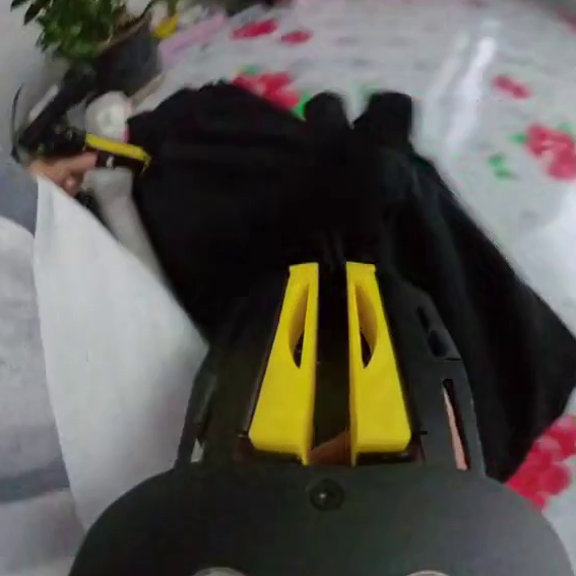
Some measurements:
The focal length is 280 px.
Give the depth of pixel x=426, y=118 relative to the camera. [mm] Digits only.
=> 425
At what distance from the camera does pixel x=545, y=178 appear, in mm? Digits only.
=> 333
Pixel x=460, y=106 is how far from the camera, in mm? Digits only.
=> 424
